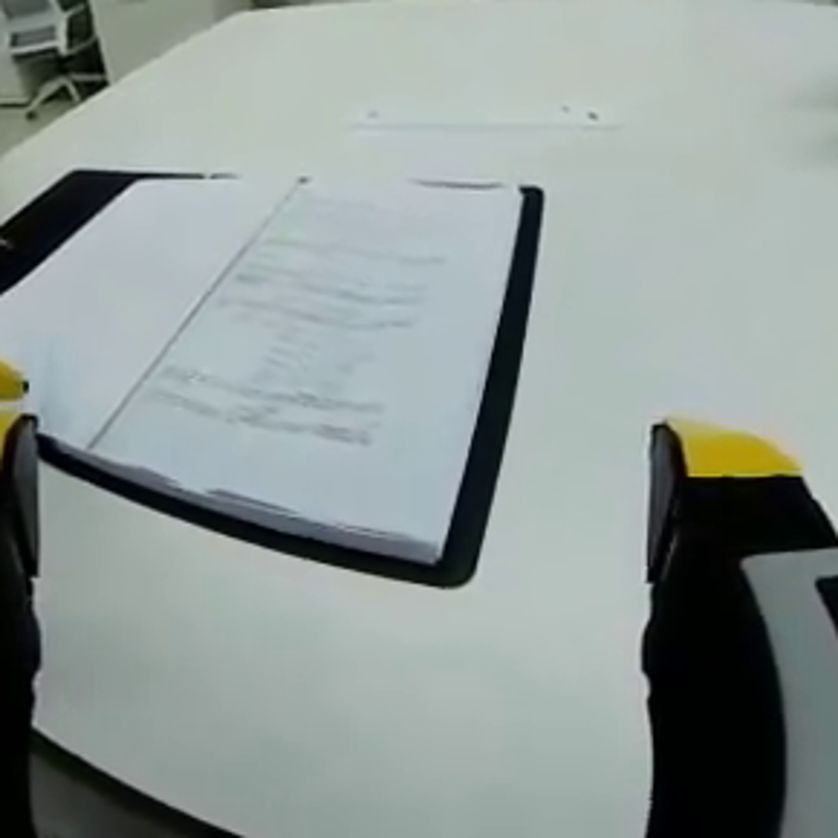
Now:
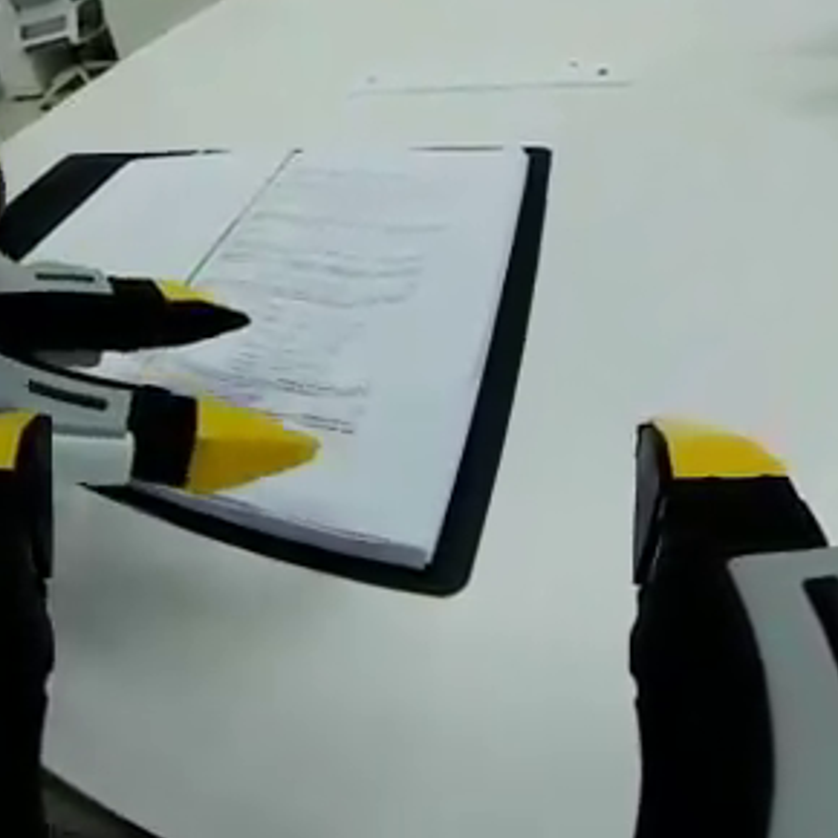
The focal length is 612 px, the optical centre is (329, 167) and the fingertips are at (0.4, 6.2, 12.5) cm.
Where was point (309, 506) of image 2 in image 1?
[323, 505]
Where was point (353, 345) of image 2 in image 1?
[366, 364]
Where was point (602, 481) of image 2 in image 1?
[604, 494]
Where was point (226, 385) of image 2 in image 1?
[247, 398]
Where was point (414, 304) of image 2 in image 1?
[420, 329]
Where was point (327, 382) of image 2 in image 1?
[343, 398]
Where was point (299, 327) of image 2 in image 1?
[313, 347]
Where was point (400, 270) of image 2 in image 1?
[405, 297]
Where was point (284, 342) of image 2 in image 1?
[300, 360]
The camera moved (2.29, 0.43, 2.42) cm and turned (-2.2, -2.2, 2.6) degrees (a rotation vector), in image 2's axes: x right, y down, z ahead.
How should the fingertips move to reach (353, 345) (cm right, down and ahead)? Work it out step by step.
Same point in image 1: (366, 364)
Lens distortion: small
Without the rotation = (366, 364) rotated by (2.2, 2.2, -2.6) degrees = (397, 337)
Shift in x = 397 − 353 = 44 px
Pixels from centre = 397 − 329 = 68 px
Depth = (focal length × move right − pixels from centre × move ahead) / shift = (612 × 2.29 − 68 × 2.42) / 44 = (1401.48 − 164.56) / 44 = 1236.92 / 44 = 28.1 cm
Right of the camera ≈ 1.1 cm
Down from the camera ≈ 8.4 cm
Offset = (right, down, depth) − fingertips = (1.1, 8.4, 28.1) − (0.4, 6.2, 12.5) = (0.7, 2.2, 15.6) cm
Between the fingers? no
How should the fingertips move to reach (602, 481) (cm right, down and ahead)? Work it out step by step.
Same point in image 1: (604, 494)
Lens distortion: too large to triangulate
Depth ≈ 20.0 cm
Right of the camera ≈ 10.7 cm
Down from the camera ≈ 12.3 cm
Offset = (right, down, depth) − fingertips = (10.7, 12.3, 20.0) − (0.4, 6.2, 12.5) = (10.3, 6.1, 7.5) cm
Between the fingers? no
